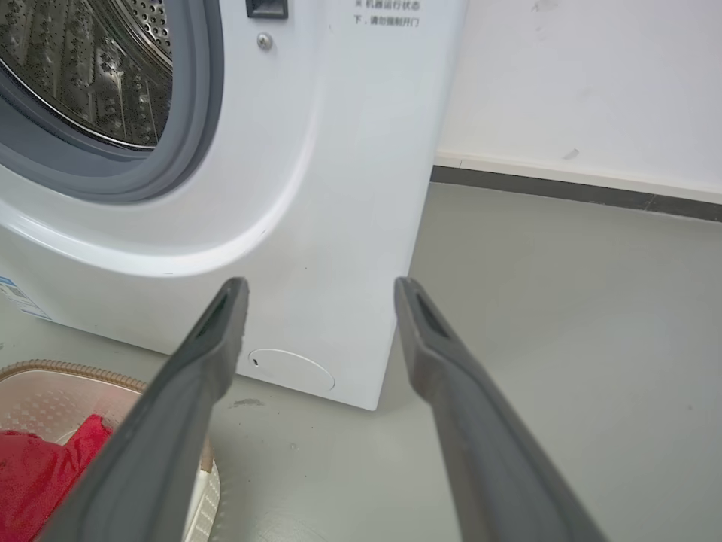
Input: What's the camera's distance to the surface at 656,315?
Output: 0.666 meters.
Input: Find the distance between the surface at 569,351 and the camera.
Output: 0.613 meters.
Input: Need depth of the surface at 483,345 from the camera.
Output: 0.611 meters.
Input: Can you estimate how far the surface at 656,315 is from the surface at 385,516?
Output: 0.560 meters.
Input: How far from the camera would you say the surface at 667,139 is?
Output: 0.731 meters.
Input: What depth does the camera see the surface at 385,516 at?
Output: 0.446 meters.
